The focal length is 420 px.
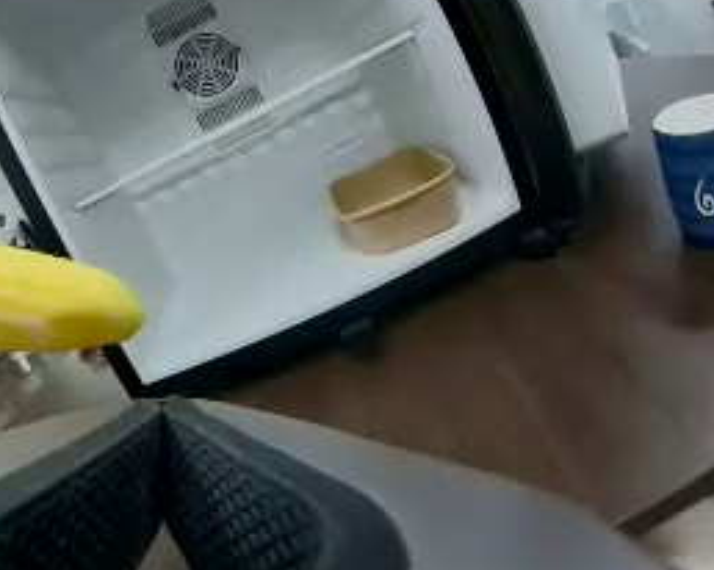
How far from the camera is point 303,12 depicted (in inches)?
18.69

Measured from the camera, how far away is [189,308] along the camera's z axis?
1.554ft

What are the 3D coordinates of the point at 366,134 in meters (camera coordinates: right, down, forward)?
(0.021, -0.196, 0.554)

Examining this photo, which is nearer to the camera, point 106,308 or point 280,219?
point 106,308

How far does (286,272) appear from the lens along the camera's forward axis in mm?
480

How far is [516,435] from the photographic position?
0.293 meters

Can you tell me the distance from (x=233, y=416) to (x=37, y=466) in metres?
0.049

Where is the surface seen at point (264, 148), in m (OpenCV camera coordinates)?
(-0.113, -0.178, 0.526)

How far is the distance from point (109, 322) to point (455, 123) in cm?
36.9

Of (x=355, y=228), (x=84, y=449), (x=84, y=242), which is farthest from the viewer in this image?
(x=355, y=228)

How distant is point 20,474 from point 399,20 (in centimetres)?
44.0

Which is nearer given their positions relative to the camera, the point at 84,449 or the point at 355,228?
the point at 84,449

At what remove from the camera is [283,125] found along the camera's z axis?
523mm

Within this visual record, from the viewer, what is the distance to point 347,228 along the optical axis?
0.424 metres

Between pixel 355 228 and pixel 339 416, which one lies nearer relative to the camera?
pixel 339 416

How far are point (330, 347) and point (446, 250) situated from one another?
5.59 inches

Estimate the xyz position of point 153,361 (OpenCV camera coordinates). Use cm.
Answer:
(-19.3, 8.4, 38.8)

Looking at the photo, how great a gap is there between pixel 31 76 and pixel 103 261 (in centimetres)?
22.4

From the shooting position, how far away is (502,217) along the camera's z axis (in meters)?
0.420

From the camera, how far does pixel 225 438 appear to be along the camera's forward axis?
9.0 cm

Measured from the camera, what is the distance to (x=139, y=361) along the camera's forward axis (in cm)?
37.8

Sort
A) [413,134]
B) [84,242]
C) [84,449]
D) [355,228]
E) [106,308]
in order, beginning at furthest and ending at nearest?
[413,134] > [355,228] > [84,242] > [106,308] > [84,449]

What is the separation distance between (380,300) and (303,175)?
226mm
